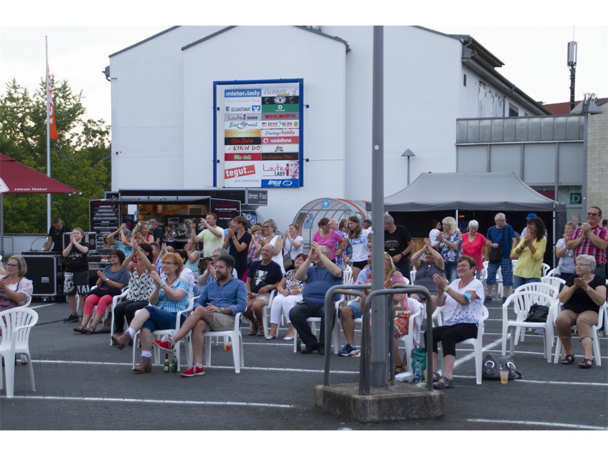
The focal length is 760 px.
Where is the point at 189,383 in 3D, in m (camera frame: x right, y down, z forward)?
(-1.25, 1.70, 8.31)

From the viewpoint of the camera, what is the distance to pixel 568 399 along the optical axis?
24.2 ft

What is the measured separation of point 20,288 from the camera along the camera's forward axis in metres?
8.97

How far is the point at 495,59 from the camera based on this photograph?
3641 cm

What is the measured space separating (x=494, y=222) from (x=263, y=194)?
360 inches

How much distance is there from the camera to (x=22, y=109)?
55281mm

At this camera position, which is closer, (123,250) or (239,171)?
(123,250)

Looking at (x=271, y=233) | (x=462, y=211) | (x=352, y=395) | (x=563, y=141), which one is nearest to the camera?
(x=352, y=395)

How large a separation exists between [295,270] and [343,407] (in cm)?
527

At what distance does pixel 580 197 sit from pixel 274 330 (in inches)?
818

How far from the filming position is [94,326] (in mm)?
12508

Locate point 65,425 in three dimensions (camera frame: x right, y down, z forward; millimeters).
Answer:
(-1950, 1615, 6238)

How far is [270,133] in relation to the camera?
32969 mm

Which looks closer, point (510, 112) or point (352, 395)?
point (352, 395)

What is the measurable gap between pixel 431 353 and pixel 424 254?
394 centimetres

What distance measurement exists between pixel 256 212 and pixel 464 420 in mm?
24014

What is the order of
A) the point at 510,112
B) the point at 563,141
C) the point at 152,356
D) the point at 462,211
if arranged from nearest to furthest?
1. the point at 152,356
2. the point at 462,211
3. the point at 563,141
4. the point at 510,112

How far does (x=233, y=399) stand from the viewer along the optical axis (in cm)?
739

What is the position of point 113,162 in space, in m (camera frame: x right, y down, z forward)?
(-8.98, -3.10, 36.00)

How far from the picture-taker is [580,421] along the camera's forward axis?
6.48 m

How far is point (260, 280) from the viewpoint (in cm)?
1207

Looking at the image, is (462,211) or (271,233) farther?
(462,211)

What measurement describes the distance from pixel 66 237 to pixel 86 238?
1044mm
